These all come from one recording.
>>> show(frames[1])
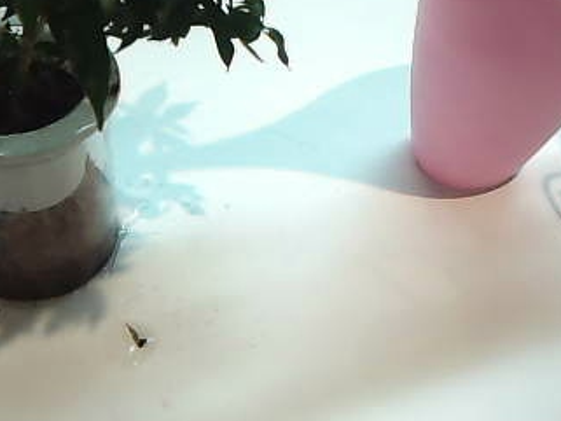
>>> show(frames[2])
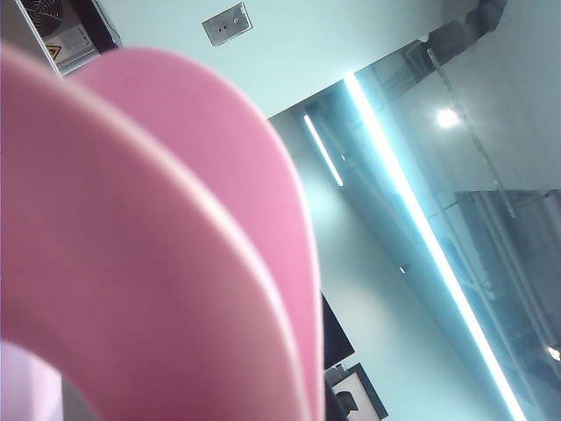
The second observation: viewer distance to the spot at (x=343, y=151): 5559 millimetres
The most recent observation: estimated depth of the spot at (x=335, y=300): 5099 millimetres
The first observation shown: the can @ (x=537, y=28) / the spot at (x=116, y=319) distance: 293 millimetres
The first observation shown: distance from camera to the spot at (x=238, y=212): 544 millimetres
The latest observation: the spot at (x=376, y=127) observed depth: 3524 millimetres
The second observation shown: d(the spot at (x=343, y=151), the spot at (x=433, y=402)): 3300 millimetres
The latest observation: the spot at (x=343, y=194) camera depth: 5627 millimetres
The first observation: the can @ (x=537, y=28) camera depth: 419 millimetres
